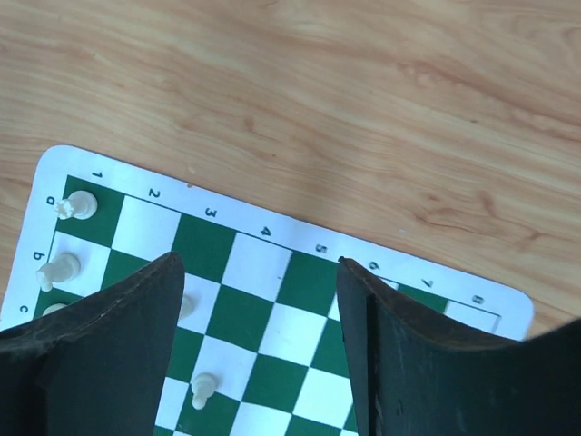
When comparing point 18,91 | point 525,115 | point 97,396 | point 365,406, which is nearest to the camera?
point 97,396

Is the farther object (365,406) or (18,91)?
(18,91)

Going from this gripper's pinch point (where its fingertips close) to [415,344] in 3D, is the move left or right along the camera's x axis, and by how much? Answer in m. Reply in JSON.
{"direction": "right", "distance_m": 0.033}

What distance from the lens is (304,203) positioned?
0.816 ft

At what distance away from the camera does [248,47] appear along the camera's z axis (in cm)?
23.3

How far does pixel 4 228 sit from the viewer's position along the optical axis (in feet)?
0.786

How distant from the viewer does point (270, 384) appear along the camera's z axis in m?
0.265

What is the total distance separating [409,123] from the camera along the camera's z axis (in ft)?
0.804

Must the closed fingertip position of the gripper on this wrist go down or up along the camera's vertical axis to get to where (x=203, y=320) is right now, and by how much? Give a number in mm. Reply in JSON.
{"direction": "down", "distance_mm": 50}

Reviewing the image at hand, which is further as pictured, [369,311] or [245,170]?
[245,170]

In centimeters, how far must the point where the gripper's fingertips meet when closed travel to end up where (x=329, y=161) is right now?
11.6

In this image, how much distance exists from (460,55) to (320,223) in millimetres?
134

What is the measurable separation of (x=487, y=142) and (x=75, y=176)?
260mm

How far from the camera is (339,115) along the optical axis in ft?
0.794

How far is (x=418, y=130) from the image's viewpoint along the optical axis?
0.246 m

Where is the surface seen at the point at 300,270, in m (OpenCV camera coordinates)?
(0.007, 0.034, 0.254)

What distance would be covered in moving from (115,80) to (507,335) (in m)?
0.304

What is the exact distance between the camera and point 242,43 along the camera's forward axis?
0.232m

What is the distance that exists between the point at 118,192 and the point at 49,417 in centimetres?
19.9

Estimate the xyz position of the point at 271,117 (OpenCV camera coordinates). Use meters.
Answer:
(-0.012, -0.062, 0.240)

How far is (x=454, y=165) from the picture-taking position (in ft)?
0.824

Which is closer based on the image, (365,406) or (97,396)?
(97,396)

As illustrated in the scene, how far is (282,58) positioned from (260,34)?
19 mm

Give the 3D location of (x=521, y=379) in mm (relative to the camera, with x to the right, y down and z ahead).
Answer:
(25, 18, 44)

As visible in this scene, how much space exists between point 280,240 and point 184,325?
8.5cm

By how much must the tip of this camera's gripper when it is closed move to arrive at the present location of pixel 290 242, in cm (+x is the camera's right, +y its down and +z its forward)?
(1.2, -0.1, 10.2)

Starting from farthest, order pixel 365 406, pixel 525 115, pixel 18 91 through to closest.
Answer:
1. pixel 525 115
2. pixel 18 91
3. pixel 365 406
